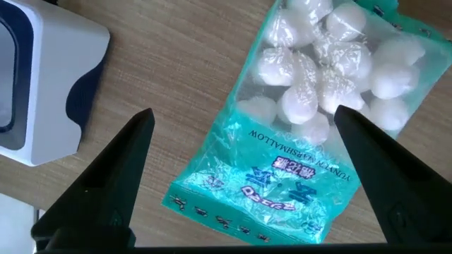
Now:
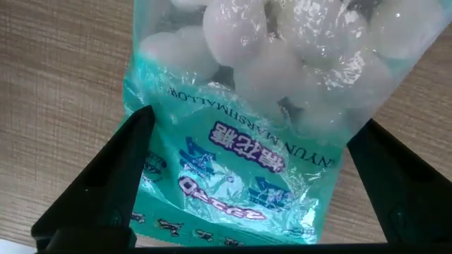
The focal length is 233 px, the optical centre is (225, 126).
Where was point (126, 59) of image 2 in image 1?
[210, 112]
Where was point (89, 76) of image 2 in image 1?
[184, 119]
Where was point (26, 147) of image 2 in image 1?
hidden
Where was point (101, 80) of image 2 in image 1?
[191, 123]
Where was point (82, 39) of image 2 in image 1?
[185, 97]
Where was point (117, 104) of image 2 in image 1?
[198, 138]
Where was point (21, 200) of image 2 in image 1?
hidden
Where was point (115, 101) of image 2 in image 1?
[197, 137]
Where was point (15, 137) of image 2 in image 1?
hidden
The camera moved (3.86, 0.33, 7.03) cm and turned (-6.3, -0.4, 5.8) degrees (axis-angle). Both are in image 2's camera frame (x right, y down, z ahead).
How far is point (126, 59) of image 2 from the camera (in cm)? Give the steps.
In image 1: (210, 112)
Lens distortion: small
With the camera's turn undone = (210, 112) rotated by (6.3, 0.4, -5.8) degrees = (209, 88)
Parallax in x = 209 - 126 = 83 px
Pixels from centre = 209 - 225 = -16 px
Depth = (focal length × move right - pixels from centre × move ahead) / parallax = (233 × 3.86 - (-16) × 7.03) / 83 = (899.38 - (-112.48)) / 83 = 1011.86 / 83 = 12.2 cm
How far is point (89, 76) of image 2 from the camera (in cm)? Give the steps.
In image 1: (184, 119)
Lens distortion: small
With the camera's turn undone = (184, 119) rotated by (6.3, 0.4, -5.8) degrees = (184, 97)
Parallax in x = 184 - 89 = 95 px
Pixels from centre = 184 - 225 = -41 px
Depth = (focal length × move right - pixels from centre × move ahead) / parallax = (233 × 3.86 - (-41) × 7.03) / 95 = (899.38 - (-288.23)) / 95 = 1187.61 / 95 = 12.5 cm
